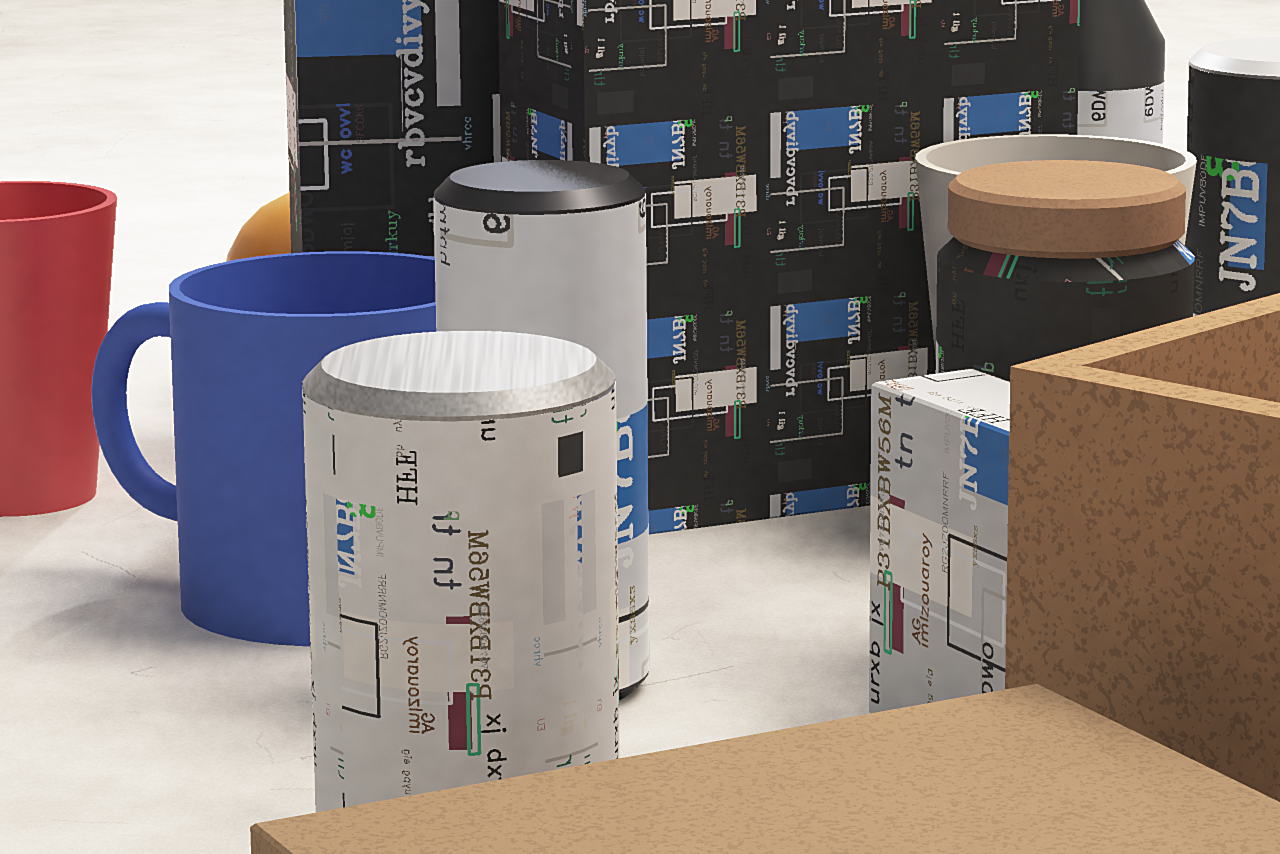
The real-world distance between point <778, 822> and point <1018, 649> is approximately 13 cm.
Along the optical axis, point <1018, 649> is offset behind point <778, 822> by 11 cm.
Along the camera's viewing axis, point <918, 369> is 113 cm out.
